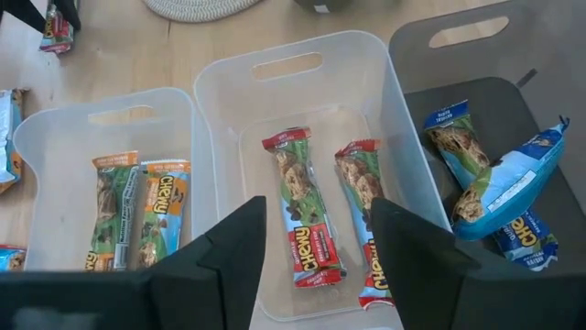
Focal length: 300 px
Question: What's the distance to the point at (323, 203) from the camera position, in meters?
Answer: I'd estimate 0.249 meters.

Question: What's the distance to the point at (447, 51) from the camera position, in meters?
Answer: I'd estimate 0.234 meters.

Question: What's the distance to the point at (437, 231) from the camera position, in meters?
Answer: I'd estimate 0.078 meters.

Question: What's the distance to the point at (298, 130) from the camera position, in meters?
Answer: I'd estimate 0.251 meters.

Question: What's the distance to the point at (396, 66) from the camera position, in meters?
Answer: I'd estimate 0.239 meters.

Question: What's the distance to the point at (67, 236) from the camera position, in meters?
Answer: I'd estimate 0.268 meters.

